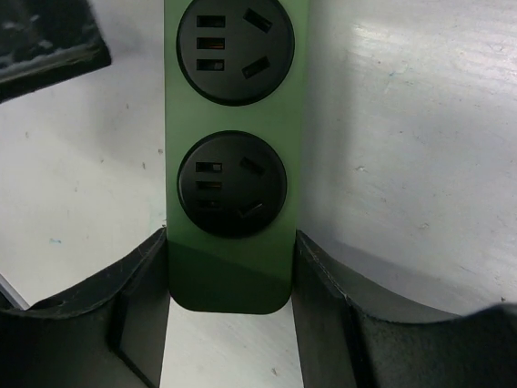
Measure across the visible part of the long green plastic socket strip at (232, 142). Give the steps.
Actual size ≈ 4.4 cm
Edge pixels: (166, 142), (300, 142)
Apparent size = 300 − 166 = 134 px
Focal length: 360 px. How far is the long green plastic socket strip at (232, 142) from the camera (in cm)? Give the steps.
Distance from the camera = focal length × actual size ÷ apparent size = 360 × 4.4 ÷ 134 = 11.8 cm
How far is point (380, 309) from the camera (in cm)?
6.8
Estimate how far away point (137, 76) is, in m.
0.19
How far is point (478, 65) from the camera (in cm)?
10.7
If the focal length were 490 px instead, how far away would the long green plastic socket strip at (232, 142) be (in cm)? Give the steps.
Distance from the camera = focal length × actual size ÷ apparent size = 490 × 4.4 ÷ 134 = 16.1 cm
